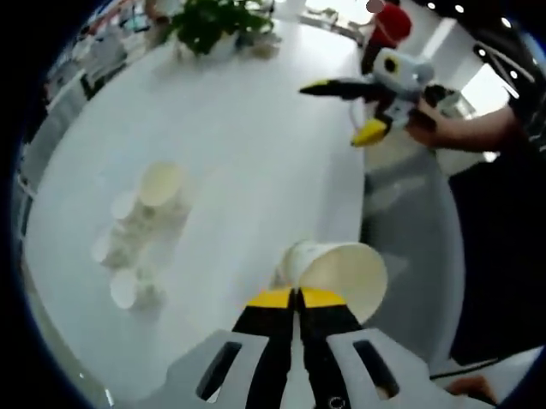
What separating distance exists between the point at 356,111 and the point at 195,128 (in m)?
0.464

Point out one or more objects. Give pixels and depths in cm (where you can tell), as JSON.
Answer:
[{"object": "paper cup", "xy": [336, 273], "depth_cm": 12.1}, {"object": "plant", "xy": [213, 21]}, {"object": "tabletop", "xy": [255, 136], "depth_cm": 37.5}]

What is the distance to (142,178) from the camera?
8.53 inches

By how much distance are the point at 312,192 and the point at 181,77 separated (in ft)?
1.950

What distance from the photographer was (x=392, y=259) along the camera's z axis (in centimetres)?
28.4

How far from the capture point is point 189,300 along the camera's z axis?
238 mm

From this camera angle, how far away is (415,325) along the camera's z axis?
173 mm

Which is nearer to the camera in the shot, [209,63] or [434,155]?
[434,155]

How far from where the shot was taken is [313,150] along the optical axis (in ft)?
1.244

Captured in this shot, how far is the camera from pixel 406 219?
280mm

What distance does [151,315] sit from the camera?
0.700ft

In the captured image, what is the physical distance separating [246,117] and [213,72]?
0.982 ft

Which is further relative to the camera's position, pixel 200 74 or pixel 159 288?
pixel 200 74

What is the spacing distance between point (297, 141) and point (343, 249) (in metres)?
0.315

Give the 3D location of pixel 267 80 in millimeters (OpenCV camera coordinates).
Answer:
(-29, -392, 481)

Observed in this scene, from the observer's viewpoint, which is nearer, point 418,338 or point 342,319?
point 342,319

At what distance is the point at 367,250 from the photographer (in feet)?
0.402

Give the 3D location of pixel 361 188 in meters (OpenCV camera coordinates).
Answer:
(0.188, -0.036, 0.357)
